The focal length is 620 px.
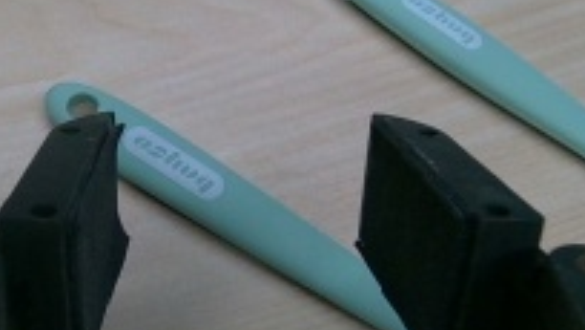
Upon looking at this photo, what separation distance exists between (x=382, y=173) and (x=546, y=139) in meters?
0.089

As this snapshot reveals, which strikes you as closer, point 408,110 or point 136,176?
point 136,176

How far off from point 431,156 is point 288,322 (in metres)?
0.056

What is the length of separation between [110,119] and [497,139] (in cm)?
10.7

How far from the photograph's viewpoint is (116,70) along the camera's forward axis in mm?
149

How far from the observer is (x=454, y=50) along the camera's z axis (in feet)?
0.563

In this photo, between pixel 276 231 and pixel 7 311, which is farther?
pixel 276 231

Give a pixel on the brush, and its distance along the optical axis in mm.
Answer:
(225, 202), 135 mm

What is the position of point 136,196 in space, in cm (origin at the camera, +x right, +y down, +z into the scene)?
(-3.5, 0.7, 13.6)

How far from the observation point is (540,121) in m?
0.172

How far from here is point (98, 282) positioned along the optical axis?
88 millimetres

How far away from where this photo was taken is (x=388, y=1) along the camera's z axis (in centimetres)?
17.3

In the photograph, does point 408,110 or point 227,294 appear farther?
point 408,110

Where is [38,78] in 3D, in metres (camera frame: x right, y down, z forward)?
(-0.061, -0.021, 0.142)

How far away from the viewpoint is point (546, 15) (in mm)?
197

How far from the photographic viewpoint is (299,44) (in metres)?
0.168

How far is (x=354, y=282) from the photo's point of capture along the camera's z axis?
0.136 m

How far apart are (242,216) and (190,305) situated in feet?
0.072
